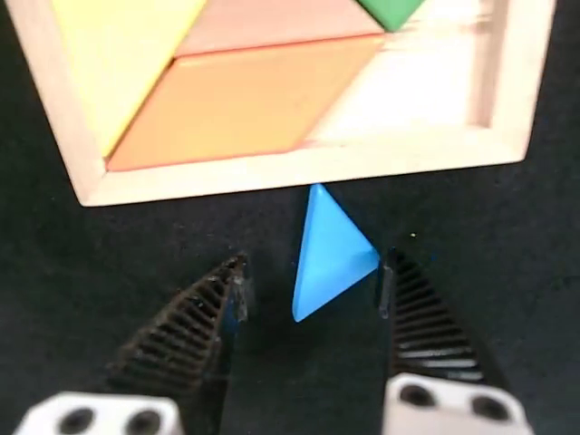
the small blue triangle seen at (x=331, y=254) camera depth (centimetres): 12.9
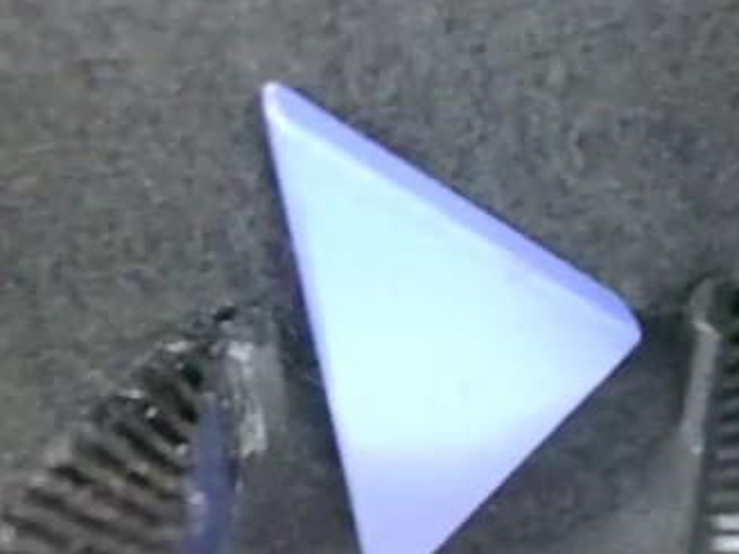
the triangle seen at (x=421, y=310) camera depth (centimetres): 12.3
